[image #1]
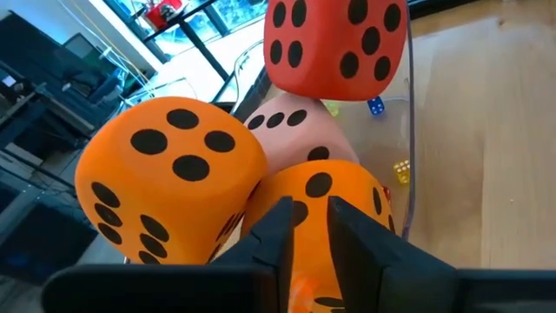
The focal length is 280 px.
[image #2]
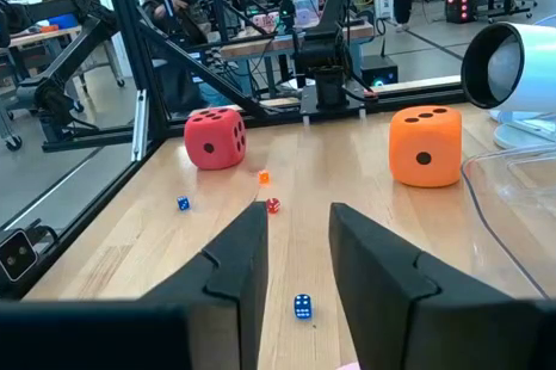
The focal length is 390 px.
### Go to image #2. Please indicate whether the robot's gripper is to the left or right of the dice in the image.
Left

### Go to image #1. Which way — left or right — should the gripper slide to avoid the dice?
Right

